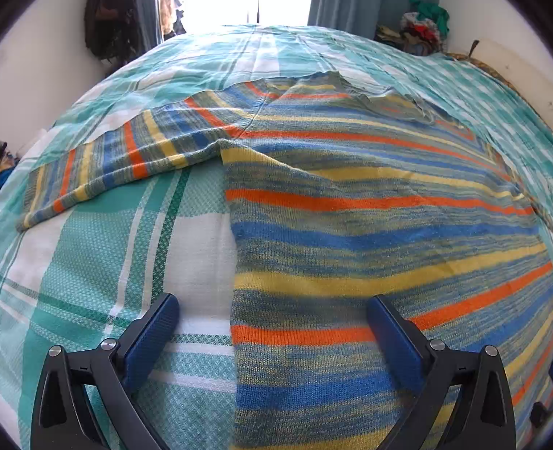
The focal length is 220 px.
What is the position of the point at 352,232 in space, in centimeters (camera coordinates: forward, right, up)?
(11.9, 4.2, -0.4)

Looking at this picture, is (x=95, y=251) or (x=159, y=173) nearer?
(x=95, y=251)

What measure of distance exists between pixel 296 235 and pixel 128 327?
0.296 feet

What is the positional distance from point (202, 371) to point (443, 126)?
0.37 m

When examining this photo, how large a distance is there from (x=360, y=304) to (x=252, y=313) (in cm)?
4.8

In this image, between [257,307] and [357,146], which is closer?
[257,307]

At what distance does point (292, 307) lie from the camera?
8.9cm

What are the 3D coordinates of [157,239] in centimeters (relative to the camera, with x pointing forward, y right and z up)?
(11.2, -6.5, -0.8)

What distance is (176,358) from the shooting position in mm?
73

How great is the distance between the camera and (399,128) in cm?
20.0

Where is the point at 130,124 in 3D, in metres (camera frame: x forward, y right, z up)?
(0.191, -0.159, 0.112)

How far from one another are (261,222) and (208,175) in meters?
0.06

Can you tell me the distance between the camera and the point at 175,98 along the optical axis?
22.8 cm

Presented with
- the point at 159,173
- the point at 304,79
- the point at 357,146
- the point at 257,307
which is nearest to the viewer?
the point at 257,307

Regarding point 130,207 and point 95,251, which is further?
point 130,207

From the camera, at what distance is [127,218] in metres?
0.12

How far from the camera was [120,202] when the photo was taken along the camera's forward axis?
0.13m

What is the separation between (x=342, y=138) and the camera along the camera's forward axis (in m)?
0.18

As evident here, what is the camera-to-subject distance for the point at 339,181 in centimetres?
14.4

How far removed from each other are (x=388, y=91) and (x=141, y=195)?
0.31 metres

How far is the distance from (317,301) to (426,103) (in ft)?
1.21

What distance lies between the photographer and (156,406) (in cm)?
5.8

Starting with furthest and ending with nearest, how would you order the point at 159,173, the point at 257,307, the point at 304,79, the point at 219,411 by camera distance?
1. the point at 304,79
2. the point at 159,173
3. the point at 257,307
4. the point at 219,411
